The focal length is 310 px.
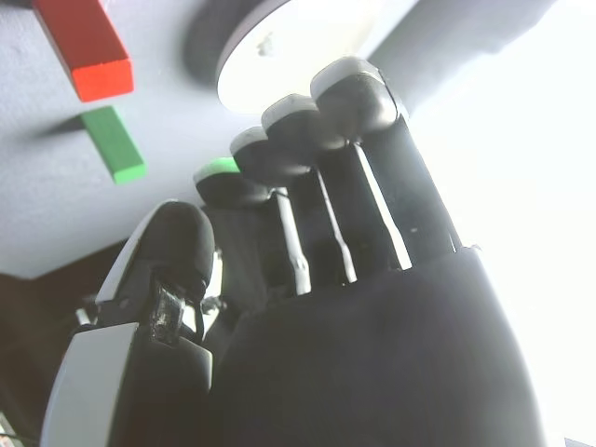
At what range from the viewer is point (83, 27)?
143 millimetres

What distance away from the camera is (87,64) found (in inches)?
5.54

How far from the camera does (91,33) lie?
5.67 inches

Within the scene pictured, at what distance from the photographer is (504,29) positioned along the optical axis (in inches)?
14.81

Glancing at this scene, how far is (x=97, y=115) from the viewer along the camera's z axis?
258mm
